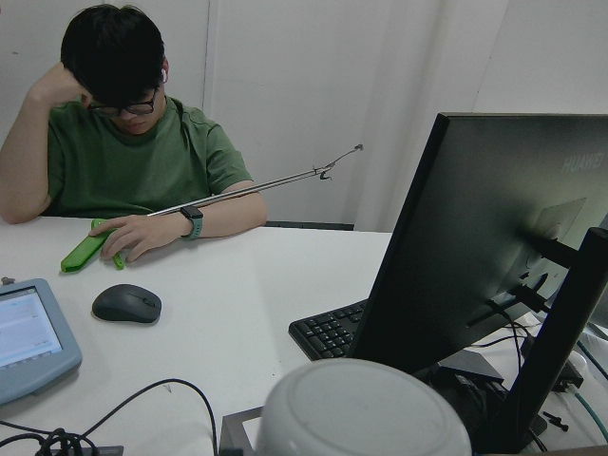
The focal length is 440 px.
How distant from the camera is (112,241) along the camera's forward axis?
0.823m

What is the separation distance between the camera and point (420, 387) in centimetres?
16.3

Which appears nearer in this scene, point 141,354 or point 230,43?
point 141,354

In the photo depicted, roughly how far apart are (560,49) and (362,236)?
115.2cm

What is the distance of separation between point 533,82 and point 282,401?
183.7 centimetres

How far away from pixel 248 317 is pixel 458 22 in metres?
1.535

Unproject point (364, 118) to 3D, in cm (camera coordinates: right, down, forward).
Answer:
(31.1, -56.9, 230.8)

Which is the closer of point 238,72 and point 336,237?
point 336,237

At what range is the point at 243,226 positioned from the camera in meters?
1.020

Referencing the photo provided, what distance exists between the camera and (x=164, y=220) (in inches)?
34.78

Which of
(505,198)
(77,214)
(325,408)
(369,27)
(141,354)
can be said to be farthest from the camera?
(369,27)

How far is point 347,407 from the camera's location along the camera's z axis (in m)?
0.146

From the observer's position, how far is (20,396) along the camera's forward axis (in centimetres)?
53.2

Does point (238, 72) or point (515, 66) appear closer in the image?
point (515, 66)

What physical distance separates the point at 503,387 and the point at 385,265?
432 millimetres

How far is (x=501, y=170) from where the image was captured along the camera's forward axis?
394 millimetres

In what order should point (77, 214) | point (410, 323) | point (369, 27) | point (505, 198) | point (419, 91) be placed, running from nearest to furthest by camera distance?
point (505, 198) → point (410, 323) → point (77, 214) → point (419, 91) → point (369, 27)

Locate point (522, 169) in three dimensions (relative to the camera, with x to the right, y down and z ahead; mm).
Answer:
(204, -54, 414)

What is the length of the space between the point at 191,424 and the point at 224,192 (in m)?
0.632

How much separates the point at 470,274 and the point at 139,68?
71.8cm

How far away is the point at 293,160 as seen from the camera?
2332 millimetres

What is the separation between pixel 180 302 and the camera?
77.2 cm

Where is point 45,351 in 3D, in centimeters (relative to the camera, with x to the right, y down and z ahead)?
(-35.1, 16.8, 59.1)
